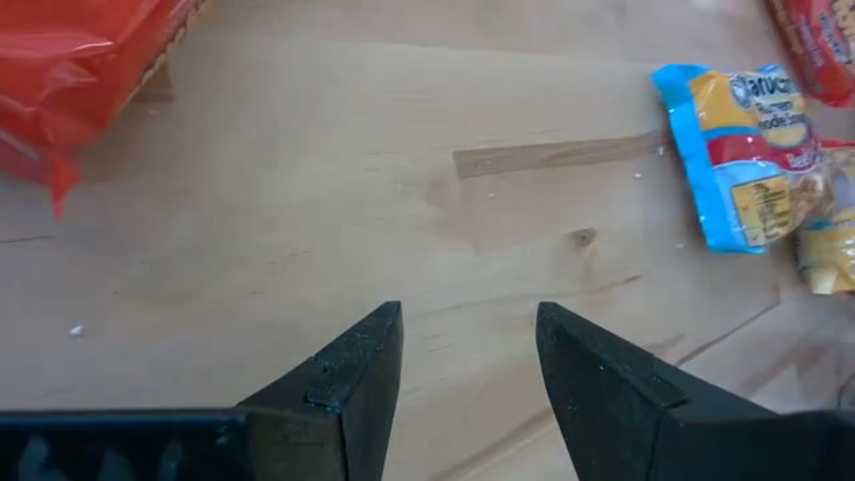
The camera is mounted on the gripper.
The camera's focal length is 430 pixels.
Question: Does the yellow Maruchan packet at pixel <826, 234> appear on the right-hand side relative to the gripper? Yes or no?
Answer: yes

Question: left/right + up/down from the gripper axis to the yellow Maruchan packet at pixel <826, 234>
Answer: right: 276 mm, down: 44 mm

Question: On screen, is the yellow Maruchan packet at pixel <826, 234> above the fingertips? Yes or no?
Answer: yes

